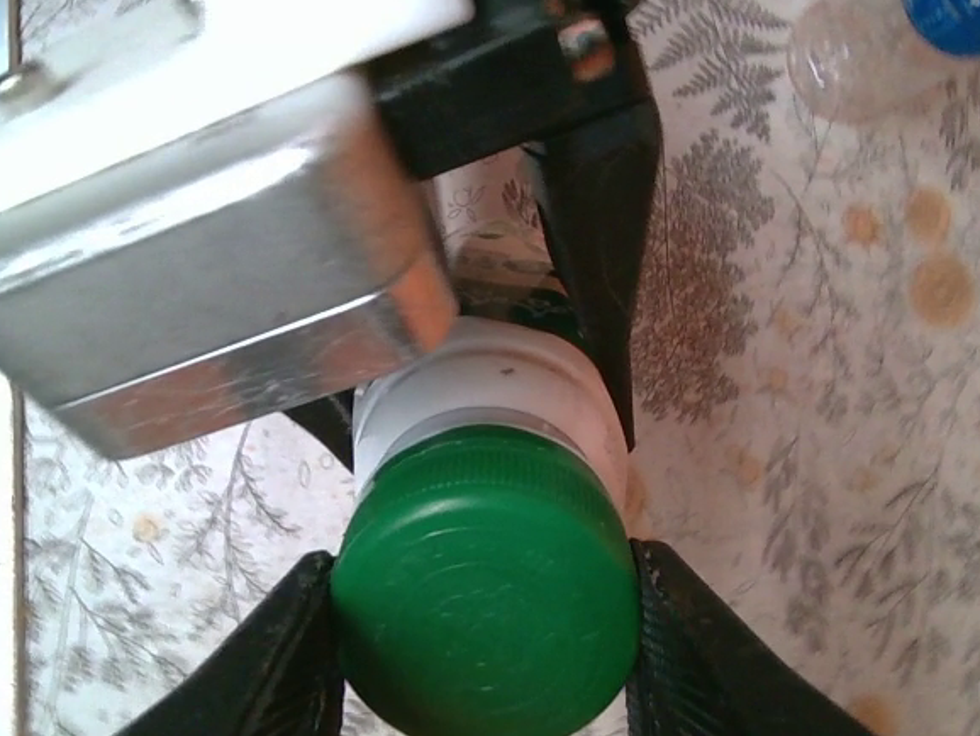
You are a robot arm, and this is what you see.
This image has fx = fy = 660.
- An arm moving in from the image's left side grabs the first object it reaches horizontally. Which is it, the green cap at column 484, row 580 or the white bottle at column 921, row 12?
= the green cap
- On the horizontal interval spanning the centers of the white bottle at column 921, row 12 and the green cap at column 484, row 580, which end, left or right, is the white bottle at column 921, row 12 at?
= right
